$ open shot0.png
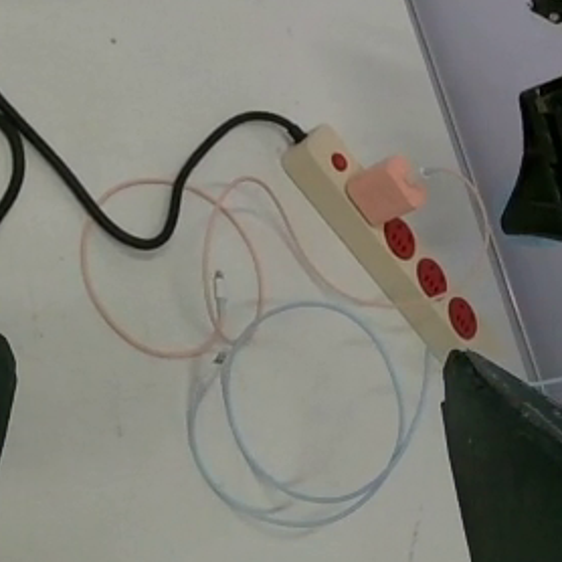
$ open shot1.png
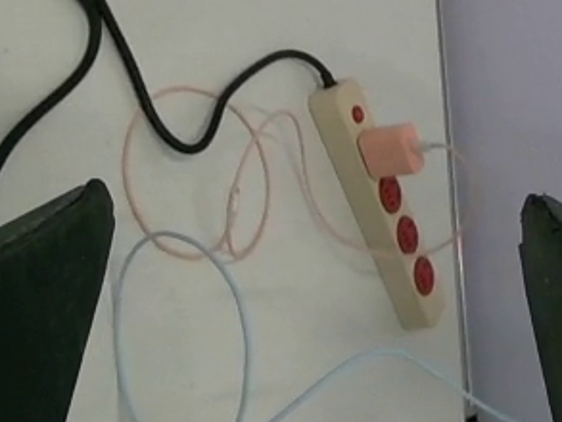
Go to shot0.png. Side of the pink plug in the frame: right.
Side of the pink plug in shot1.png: right.
